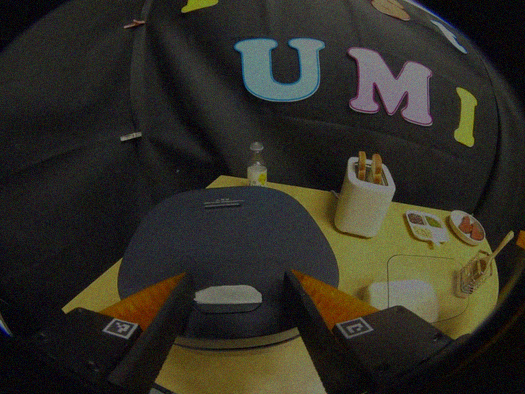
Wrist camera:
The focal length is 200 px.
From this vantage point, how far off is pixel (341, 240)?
46.1cm.
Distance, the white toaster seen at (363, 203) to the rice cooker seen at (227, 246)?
36.5cm.
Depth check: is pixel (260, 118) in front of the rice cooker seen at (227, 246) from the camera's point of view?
No.
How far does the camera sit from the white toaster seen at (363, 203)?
42.6cm.
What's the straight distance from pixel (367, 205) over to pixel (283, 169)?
40.4cm.
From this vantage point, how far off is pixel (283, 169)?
76.1cm.
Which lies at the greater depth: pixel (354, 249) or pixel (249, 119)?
Pixel (249, 119).
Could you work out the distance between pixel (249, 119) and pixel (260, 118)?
4.4cm.
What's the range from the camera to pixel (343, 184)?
50.3cm.
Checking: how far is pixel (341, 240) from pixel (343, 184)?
16.8cm.
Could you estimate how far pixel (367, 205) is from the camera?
42.5cm.
